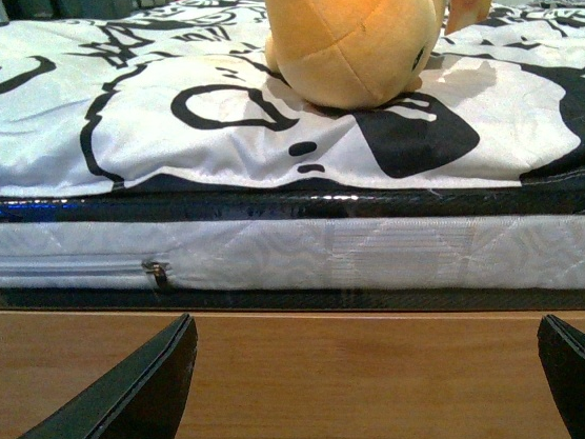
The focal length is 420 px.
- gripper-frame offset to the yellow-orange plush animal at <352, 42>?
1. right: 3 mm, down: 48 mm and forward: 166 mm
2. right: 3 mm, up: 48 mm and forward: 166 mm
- 2
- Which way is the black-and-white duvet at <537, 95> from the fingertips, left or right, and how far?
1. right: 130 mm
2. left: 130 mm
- 1
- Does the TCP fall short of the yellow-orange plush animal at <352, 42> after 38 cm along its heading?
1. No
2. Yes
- 1
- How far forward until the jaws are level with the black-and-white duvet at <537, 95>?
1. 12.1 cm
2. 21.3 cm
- 2
